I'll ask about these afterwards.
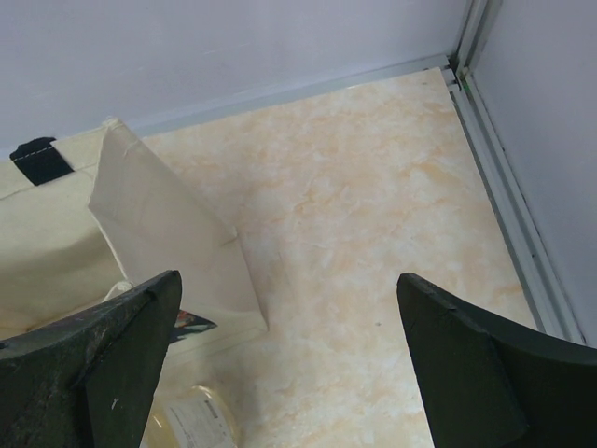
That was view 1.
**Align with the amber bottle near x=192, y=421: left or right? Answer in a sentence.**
The answer is left.

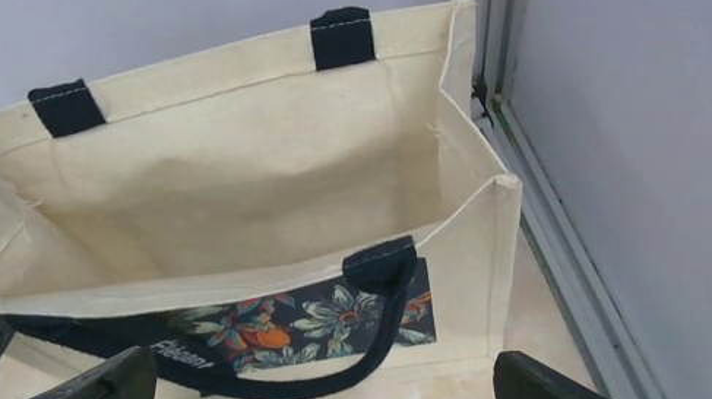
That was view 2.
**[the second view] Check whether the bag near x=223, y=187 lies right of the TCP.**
no

